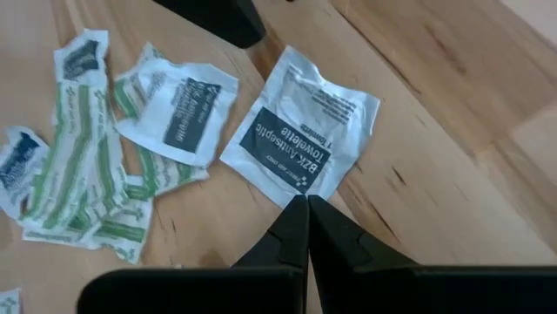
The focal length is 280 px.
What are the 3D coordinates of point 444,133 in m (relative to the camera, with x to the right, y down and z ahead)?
(0.058, -0.008, 0.101)

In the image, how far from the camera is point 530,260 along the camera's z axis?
8.7 cm

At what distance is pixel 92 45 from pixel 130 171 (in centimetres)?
9.1

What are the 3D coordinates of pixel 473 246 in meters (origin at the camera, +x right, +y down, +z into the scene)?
(0.063, 0.029, 0.093)

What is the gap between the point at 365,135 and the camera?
11.0cm

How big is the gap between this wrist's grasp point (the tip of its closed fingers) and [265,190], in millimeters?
21

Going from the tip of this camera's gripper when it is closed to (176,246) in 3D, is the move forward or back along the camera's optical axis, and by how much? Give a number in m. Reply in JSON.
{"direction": "forward", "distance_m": 0.021}

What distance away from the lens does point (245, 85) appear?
0.133m

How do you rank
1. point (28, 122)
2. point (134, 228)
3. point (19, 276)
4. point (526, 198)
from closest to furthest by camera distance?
point (526, 198), point (134, 228), point (19, 276), point (28, 122)

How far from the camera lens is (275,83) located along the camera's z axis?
127 mm

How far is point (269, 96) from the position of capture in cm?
12.7

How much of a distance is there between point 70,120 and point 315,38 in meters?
0.150

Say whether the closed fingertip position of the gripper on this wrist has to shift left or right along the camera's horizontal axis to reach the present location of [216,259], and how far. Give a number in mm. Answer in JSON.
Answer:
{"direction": "left", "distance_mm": 39}

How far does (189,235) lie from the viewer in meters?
0.129

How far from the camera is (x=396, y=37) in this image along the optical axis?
11.3 cm

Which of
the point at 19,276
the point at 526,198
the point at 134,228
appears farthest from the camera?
the point at 19,276

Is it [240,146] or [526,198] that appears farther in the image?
[240,146]

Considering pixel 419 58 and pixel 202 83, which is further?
pixel 202 83

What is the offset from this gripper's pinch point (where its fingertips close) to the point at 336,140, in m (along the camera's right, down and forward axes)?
(0.011, -0.025, 0.004)

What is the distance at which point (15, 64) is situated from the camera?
20.1 cm

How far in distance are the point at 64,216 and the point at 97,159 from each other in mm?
35

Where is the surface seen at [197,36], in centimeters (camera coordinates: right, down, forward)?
(-4.4, -6.4, 14.8)

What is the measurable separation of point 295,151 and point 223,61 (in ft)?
0.200

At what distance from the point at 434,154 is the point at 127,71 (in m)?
0.162

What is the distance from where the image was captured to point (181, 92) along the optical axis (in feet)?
0.466

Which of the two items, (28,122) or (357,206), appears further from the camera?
(28,122)

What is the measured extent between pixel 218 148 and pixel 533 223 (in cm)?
12.0
